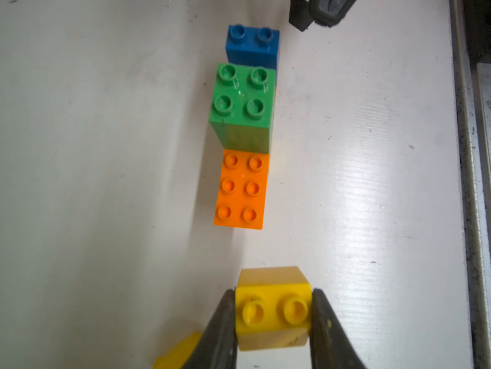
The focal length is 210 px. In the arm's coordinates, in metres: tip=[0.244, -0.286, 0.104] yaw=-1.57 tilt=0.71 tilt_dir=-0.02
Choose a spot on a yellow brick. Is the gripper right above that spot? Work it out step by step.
Yellow brick: at (274, 291)
Spot straight below the gripper: (274, 300)
Gap right in the image ≈ 0.000 m
Gap up in the image ≈ 0.006 m
Image right, in the arm's axes = (cos(yaw), sin(yaw)) = (cos(-1.57), sin(-1.57)) = (0.001, -1.000)
Image up, in the arm's axes = (-sin(yaw), cos(yaw)) = (1.000, 0.001)
Move = gap right * image right + gap up * image up = 0.000 * (0.001, -1.000) + 0.006 * (1.000, 0.001) = (0.006, 0.000) m
Goal = tip + move = (0.244, -0.286) + (0.006, 0.000) = (0.250, -0.286) m
Distance to move = sqrt(0.006^2 + 0.000^2) = 0.006 m
Lined up (within 0.02 m)? 0.006 < 0.02, so yes
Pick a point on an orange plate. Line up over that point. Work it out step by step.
Orange plate: at (245, 167)
Spot straight below the gripper: (274, 300)
Gap right in the image ≈ -0.018 m
Gap up in the image ≈ 0.068 m
Image right, in the arm's axes = (cos(yaw), sin(yaw)) = (cos(-1.57), sin(-1.57)) = (0.001, -1.000)
Image up, in the arm's axes = (-sin(yaw), cos(yaw)) = (1.000, 0.001)
Move = gap right * image right + gap up * image up = -0.018 * (0.001, -1.000) + 0.068 * (1.000, 0.001) = (0.068, 0.018) m
Goal = tip + move = (0.244, -0.286) + (0.068, 0.018) = (0.312, -0.268) m
Distance to move = sqrt(0.068^2 + 0.018^2) = 0.070 m
Lined up before moving (within 0.02 m)? 0.070 >= 0.02, so no
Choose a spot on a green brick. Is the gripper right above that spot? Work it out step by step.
Green brick: at (243, 97)
Spot straight below the gripper: (274, 300)
Gap right in the image ≈ -0.015 m
Gap up in the image ≈ 0.089 m
Image right, in the arm's axes = (cos(yaw), sin(yaw)) = (cos(-1.57), sin(-1.57)) = (0.001, -1.000)
Image up, in the arm's axes = (-sin(yaw), cos(yaw)) = (1.000, 0.001)
Move = gap right * image right + gap up * image up = -0.015 * (0.001, -1.000) + 0.089 * (1.000, 0.001) = (0.089, 0.015) m
Goal = tip + move = (0.244, -0.286) + (0.089, 0.015) = (0.333, -0.271) m
Distance to move = sqrt(0.089^2 + 0.015^2) = 0.090 m
Lined up (within 0.02 m)? 0.090 >= 0.02, so no
